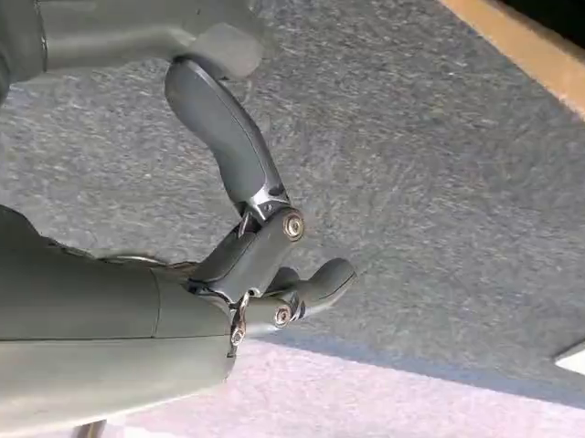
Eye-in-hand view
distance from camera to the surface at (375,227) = 105.3 cm
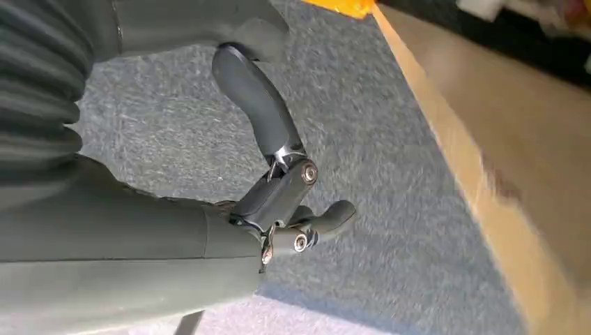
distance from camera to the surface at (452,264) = 104.5 cm
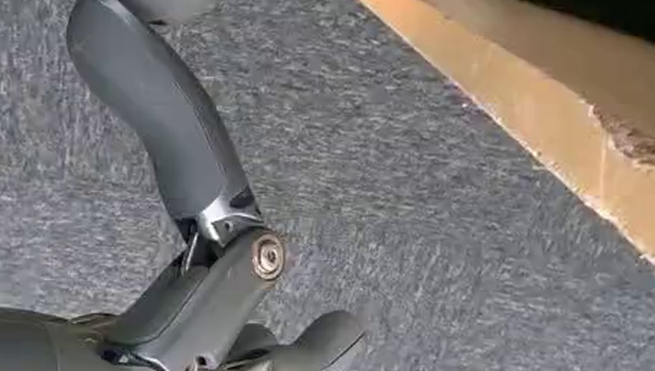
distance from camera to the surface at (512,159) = 88.2 cm
